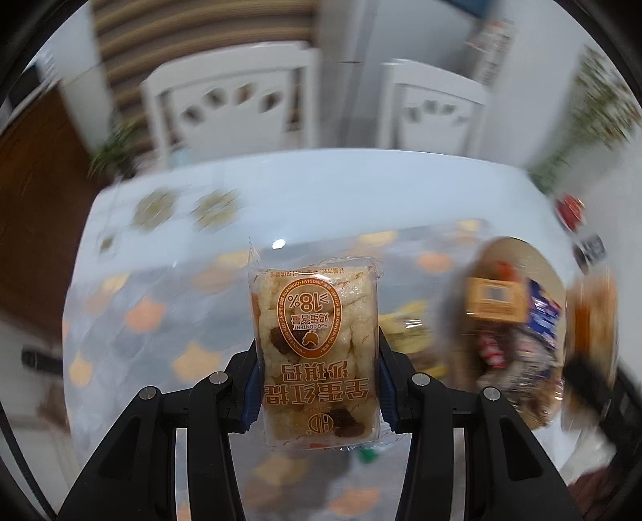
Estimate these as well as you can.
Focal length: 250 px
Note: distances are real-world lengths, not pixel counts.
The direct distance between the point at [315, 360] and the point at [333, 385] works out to 1.2 centimeters.
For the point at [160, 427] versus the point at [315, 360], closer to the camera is the point at [160, 427].
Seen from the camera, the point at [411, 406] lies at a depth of 6.7 centimeters.
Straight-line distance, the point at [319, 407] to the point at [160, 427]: 6.0 centimeters.
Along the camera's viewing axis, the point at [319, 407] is 8.5 centimeters out.
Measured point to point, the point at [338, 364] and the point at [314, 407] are 2.1 centimeters apart.
